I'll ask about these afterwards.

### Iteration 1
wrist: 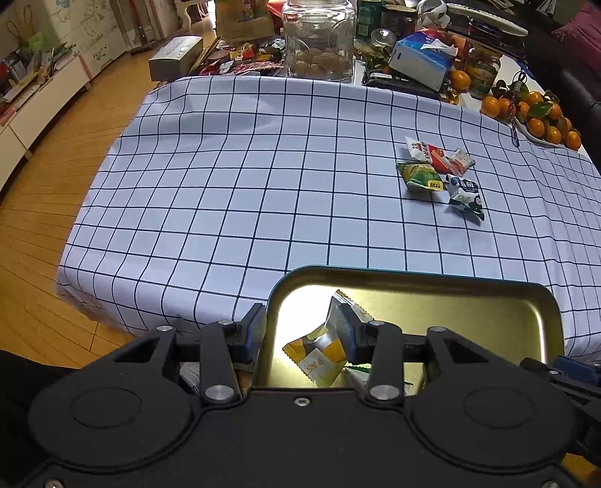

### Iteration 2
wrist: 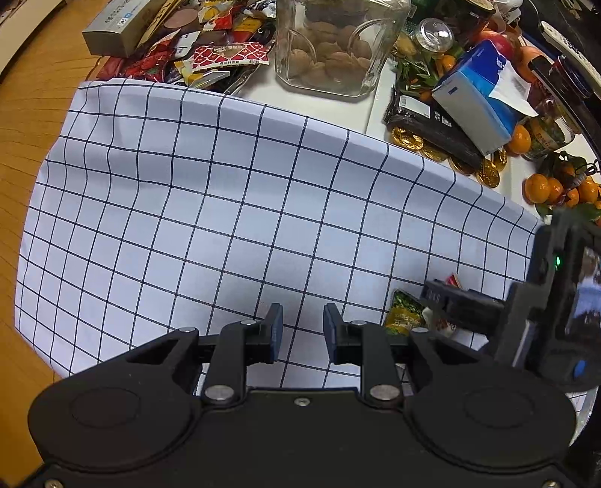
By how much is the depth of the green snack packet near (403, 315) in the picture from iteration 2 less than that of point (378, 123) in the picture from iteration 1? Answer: 13.4cm
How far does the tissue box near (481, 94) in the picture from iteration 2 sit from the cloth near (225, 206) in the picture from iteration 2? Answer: 29.4cm
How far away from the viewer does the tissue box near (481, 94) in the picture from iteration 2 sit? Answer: 21.8cm
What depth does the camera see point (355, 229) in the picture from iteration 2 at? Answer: 27.6cm
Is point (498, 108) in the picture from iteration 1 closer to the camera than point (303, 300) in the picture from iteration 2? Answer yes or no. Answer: no
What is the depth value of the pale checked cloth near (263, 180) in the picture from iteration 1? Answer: 33.8cm
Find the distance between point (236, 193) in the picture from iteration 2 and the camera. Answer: 27.1cm
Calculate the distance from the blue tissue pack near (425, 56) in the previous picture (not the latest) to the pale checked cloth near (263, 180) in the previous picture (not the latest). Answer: 34.5cm
